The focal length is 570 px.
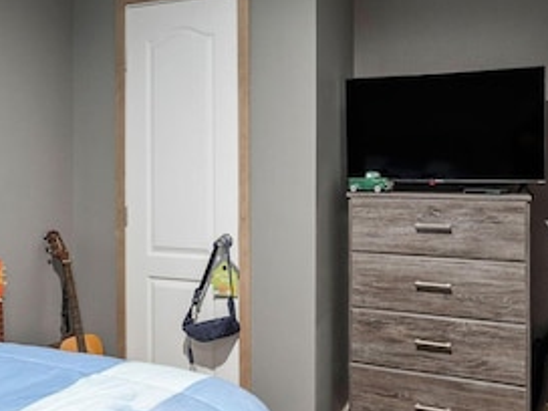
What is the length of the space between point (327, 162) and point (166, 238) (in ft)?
2.98

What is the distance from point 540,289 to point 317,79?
1587mm

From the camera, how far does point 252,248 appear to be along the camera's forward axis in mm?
2678

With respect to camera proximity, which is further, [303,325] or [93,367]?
[303,325]

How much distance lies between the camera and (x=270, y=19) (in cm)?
258

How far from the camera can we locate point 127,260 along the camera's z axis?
299 centimetres

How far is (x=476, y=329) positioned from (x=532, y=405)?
1.67 feet

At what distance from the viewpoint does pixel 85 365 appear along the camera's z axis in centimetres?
142

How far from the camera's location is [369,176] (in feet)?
9.04

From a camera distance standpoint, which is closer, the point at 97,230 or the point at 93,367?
the point at 93,367

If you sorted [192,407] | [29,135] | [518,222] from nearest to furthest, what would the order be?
[192,407] → [518,222] → [29,135]

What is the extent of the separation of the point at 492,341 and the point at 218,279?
1260 mm

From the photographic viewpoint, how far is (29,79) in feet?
9.21

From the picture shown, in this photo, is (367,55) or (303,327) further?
(367,55)

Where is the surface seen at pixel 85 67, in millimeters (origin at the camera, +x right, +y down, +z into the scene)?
(-1016, -751, 3048)

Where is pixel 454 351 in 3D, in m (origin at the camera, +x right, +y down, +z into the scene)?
(0.80, 0.64, 2.50)

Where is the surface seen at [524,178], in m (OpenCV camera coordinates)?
(1.12, -0.13, 2.48)

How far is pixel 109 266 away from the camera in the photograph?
304cm

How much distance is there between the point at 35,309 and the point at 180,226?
33.0 inches

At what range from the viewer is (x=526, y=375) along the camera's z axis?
2.40 meters

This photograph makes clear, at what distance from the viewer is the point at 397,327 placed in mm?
2589

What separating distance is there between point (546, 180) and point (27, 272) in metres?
2.66

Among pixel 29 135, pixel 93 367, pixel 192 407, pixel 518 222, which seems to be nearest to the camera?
pixel 192 407
